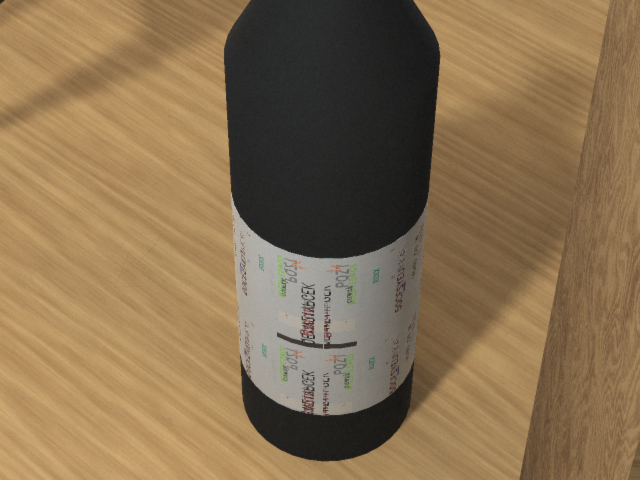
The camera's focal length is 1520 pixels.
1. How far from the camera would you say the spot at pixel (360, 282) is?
approx. 662 mm
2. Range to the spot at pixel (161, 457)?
approx. 764 mm
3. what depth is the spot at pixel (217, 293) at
approx. 836 mm
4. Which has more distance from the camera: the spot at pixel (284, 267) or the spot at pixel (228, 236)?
the spot at pixel (228, 236)
